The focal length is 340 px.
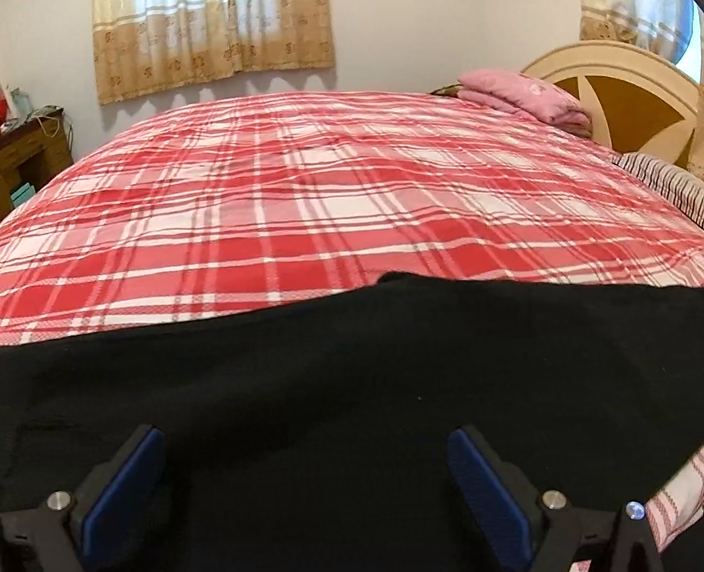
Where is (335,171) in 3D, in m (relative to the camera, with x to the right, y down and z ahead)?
(-0.016, -0.132, 0.377)

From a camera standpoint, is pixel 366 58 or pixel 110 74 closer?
pixel 110 74

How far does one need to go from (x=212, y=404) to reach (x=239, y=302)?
83mm

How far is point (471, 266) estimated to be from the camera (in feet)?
0.785

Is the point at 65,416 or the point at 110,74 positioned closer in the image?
the point at 65,416

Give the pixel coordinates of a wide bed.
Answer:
(315, 218)

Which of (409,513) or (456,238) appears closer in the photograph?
(409,513)

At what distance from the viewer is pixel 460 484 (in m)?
0.092

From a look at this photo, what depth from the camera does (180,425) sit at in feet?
0.355

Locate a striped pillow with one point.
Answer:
[692, 201]

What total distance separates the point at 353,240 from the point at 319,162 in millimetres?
193

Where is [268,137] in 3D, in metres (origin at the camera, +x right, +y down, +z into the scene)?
(-0.130, -0.252, 0.520)

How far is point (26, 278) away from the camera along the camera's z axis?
0.186 meters

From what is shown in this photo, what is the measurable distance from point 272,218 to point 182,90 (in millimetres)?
2149

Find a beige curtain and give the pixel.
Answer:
(209, 18)

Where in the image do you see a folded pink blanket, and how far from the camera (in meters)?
[520,90], 1.130 meters

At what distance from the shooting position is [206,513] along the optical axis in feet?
0.291

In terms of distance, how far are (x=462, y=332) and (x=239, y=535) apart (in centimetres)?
13.5

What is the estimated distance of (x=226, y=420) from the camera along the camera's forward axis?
0.379 ft

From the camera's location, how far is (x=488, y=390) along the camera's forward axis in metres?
0.144

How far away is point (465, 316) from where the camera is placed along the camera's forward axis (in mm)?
172
